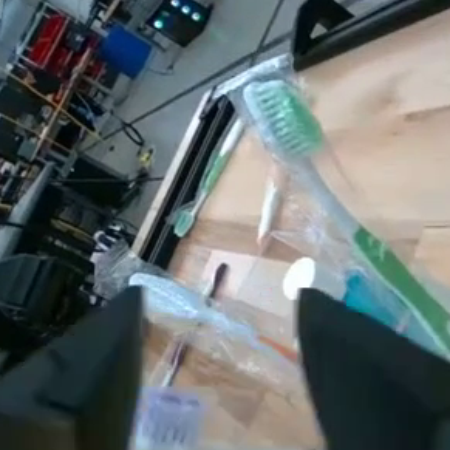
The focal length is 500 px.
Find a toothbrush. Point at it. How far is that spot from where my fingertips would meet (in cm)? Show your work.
Where the fingertips would meet: pixel (222, 307), depth ≈ 10.9 cm
Toothbrush: pixel (288, 127), depth ≈ 17.3 cm
Forward = object depth - fingertip depth = 17.3 - 10.9 = 6.4 cm
Right of the fingertips ≈ 2.9 cm
Down from the fingertips ≈ -5.1 cm
Total distance = √(forward² + right² + down²) = √(6.4² + 2.9² + (-5.1)²) = 8.7 cm
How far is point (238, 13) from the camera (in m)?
3.982
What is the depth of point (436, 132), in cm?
34.4
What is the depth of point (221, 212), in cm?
58.2
